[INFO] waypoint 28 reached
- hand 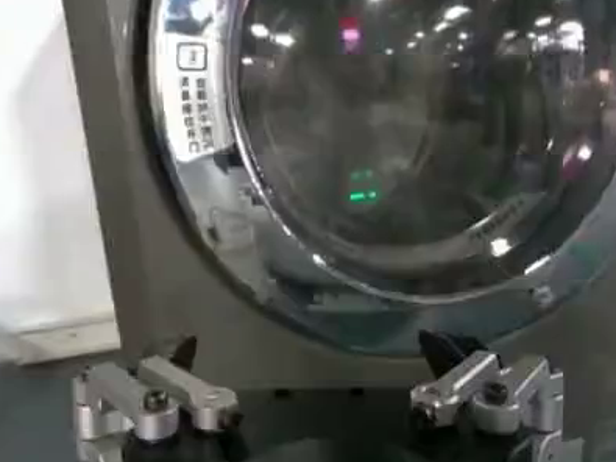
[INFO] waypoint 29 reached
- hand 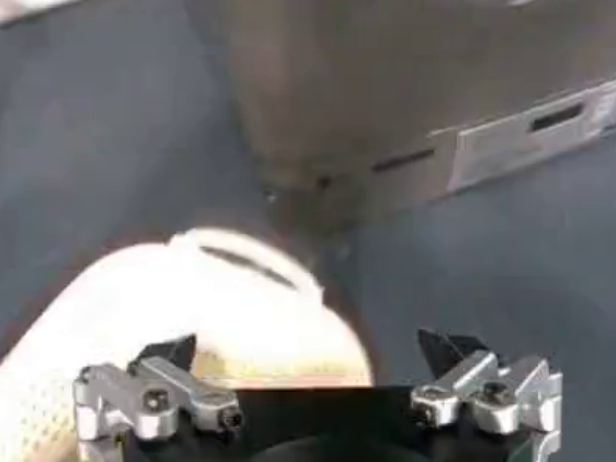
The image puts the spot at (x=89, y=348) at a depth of 45.3 cm.
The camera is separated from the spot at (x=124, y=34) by 102.9 cm.
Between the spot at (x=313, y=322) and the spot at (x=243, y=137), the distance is 49.1 cm.
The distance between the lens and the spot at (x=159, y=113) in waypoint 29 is 88.2 cm.
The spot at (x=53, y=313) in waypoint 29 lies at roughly 43.3 cm from the camera.
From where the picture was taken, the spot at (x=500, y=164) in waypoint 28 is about 61.0 cm away.
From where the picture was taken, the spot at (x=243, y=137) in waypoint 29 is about 82.4 cm away.
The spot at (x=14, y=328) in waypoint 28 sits 128.5 cm from the camera.
